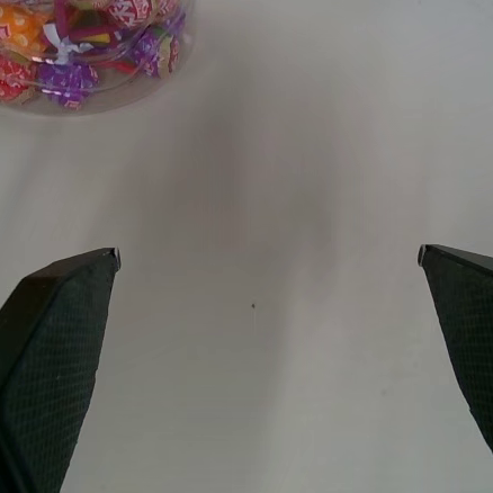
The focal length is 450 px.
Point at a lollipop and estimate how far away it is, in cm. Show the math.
Pixel: (68, 84)
Opposite edges: (42, 86), (95, 86)
Size in the image = 95 - 42 = 53 px
Actual size: about 2.2 cm
Depth = focal length * actual size / size in the image = 450 * 2.2 / 53 = 18.7 cm
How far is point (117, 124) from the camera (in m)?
0.216
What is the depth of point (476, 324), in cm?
7.9
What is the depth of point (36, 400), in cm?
6.3
